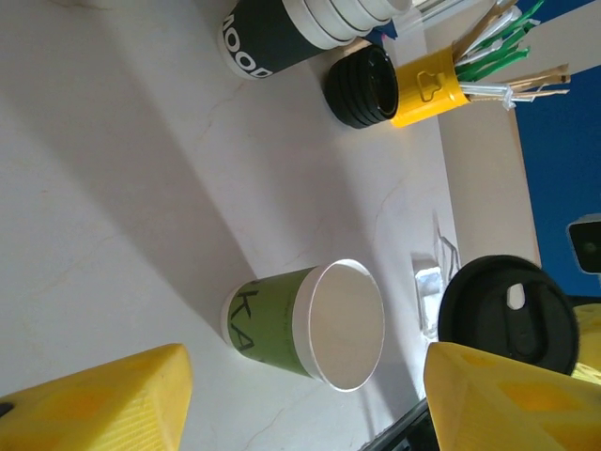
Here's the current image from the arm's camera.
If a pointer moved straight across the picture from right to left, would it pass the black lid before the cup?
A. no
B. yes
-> B
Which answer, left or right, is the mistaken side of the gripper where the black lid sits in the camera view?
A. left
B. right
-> A
